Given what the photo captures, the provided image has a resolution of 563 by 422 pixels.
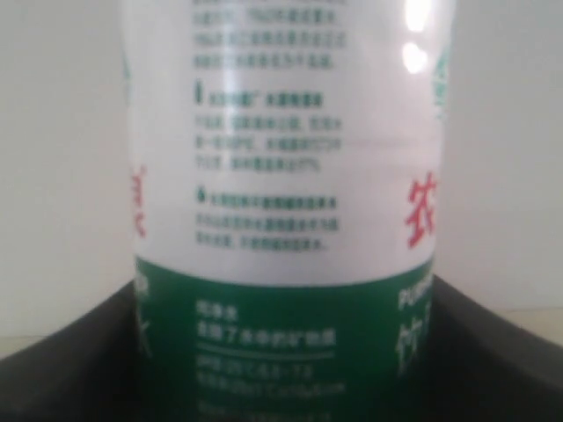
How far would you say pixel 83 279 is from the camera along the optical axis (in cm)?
62.5

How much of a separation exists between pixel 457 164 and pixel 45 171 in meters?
0.53

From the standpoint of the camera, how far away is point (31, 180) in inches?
21.88

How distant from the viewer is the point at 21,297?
633 mm

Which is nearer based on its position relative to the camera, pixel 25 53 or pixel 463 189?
pixel 25 53

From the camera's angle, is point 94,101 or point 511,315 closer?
point 94,101

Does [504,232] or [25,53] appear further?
[504,232]

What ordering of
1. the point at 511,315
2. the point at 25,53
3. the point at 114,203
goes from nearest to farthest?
the point at 25,53, the point at 114,203, the point at 511,315

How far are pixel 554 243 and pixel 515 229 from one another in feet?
0.22

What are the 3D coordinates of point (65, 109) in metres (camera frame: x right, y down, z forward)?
(-0.254, -0.097, 0.517)

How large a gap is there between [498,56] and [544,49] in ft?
0.17

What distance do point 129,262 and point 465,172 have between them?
0.48m

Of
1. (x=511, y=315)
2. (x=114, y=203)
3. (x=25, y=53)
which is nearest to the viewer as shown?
(x=25, y=53)

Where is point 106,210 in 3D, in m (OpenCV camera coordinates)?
(-0.230, 0.025, 0.579)

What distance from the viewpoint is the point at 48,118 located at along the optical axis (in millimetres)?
521

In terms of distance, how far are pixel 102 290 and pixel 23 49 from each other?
338 mm

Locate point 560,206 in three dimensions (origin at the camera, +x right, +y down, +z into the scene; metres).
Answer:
(0.387, 0.020, 0.603)

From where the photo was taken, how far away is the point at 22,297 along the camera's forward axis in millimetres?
633

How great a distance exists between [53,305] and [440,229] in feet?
1.88

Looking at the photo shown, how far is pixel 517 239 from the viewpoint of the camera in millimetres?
628

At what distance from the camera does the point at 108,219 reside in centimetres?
58.5

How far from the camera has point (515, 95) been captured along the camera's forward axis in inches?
20.82

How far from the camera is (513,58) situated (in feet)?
1.67
